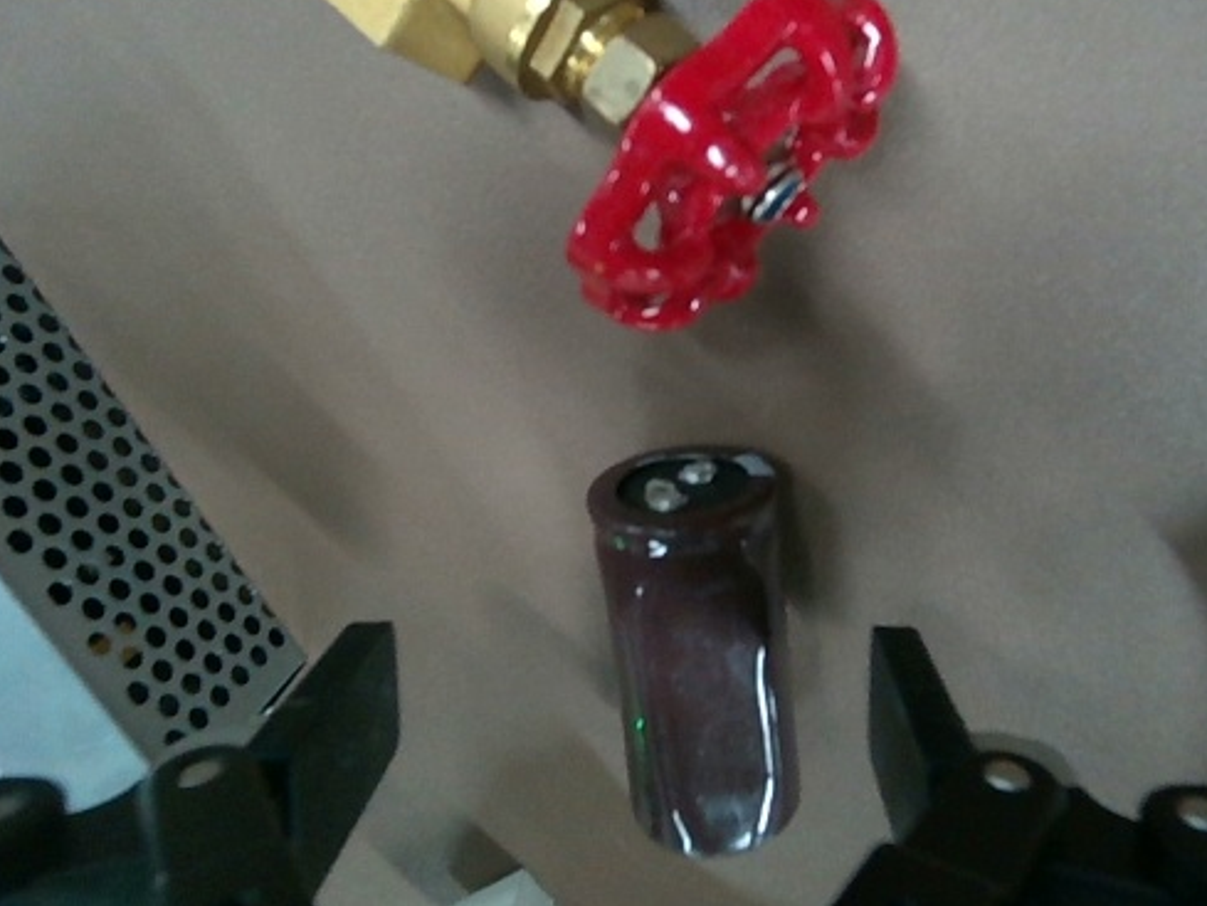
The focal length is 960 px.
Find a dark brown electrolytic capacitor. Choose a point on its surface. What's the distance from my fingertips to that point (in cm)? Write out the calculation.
Where the fingertips would meet: at (631, 690), depth ≈ 16.4 cm
Dark brown electrolytic capacitor: at (694, 655), depth ≈ 14.3 cm
Ahead = object depth - fingertip depth = 14.3 - 16.4 = -2.1 cm
Right of the fingertips ≈ 1.1 cm
Down from the fingertips ≈ -1.4 cm
Total distance = √(ahead² + right² + down²) = √((-2.1)² + 1.1² + (-1.4)²) = 2.8 cm
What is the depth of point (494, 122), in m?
0.15
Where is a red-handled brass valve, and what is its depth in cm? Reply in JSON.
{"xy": [734, 146], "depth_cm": 10.2}
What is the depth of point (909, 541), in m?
0.16
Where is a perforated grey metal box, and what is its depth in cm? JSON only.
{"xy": [70, 494], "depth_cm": 16.6}
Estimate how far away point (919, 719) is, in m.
0.12
